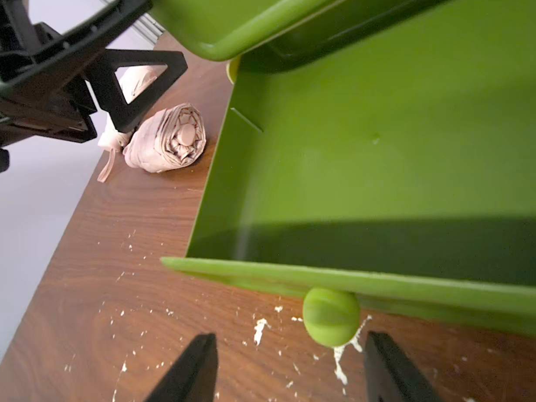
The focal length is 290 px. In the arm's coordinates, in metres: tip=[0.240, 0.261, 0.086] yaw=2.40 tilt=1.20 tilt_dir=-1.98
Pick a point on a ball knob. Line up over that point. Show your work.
Ball knob: at (330, 316)
Where the gripper would land: (370, 370)
Offset right in the picture ~ 0.008 m (measured parallel to the ground, though from here the point appears left of the landing spot)
Offset up in the picture ~ 0.013 m
Picture right, in the arm's axes = (cos(yaw), sin(yaw)) = (cos(2.40), sin(2.40)) = (-0.737, 0.675)
Picture up, in the arm's axes = (-sin(yaw), cos(yaw)) = (-0.675, -0.737)
Move = offset right * picture right + offset up * picture up = 0.008 * (-0.737, 0.675) + 0.013 * (-0.675, -0.737) = (-0.015, -0.004) m
New position = tip + move = (0.240, 0.261) + (-0.015, -0.004) = (0.225, 0.257) m
Length of the move = sqrt((-0.015)**2 + (-0.004)**2) = 0.016 m
Lined up before the move (within 0.02 m)? 0.016 < 0.02, so yes
